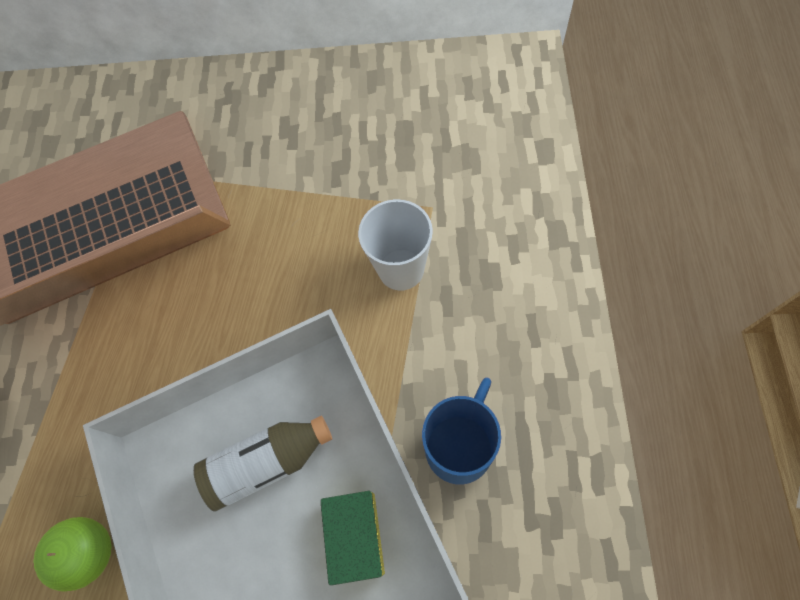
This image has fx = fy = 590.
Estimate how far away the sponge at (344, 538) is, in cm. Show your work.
True size ≈ 5.8 cm
Edges: (324, 541), (379, 534)
Size in pixels = √((379 - 324)² + (541 - 534)²) = 55 px
Distance from the camera = focal length · true size / size in pixels = 590 · 5.8 / 55 = 62.2 cm
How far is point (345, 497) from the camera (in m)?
0.634
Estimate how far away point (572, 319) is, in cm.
73.4
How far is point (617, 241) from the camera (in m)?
1.693
